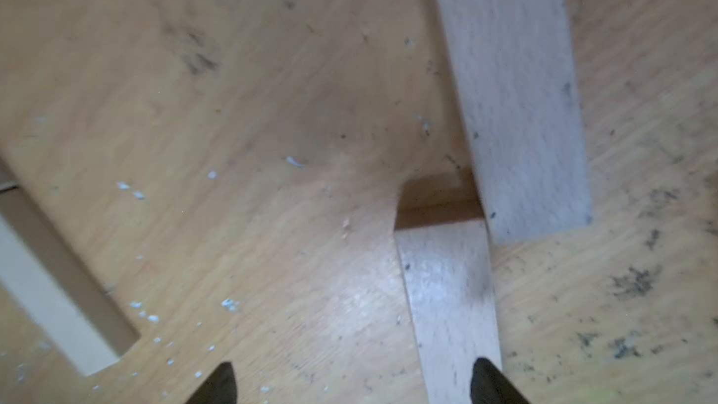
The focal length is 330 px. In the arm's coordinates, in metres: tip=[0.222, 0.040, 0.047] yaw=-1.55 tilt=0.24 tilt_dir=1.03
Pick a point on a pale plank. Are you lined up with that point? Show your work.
Pale plank: pixel (449, 316)
Going straight down, the gripper lands at: (368, 290)
Gap right in the image ≈ 0.030 m
Gap up in the image ≈ 0.002 m
Image right, in the arm's axes = (cos(yaw), sin(yaw)) = (cos(-1.55), sin(-1.55)) = (0.021, -1.000)
Image up, in the arm's axes = (-sin(yaw), cos(yaw)) = (1.000, 0.021)
Move = gap right · image right + gap up · image up = 0.030 · (0.021, -1.000) + 0.002 · (1.000, 0.021) = (0.003, -0.030) m
New position = tip + move = (0.222, 0.040) + (0.003, -0.030) = (0.225, 0.010) m
Distance to move = √(0.003² + (-0.030)²) = 0.030 m
Lined up (within 0.02 m)? 0.030 ≥ 0.02, so no
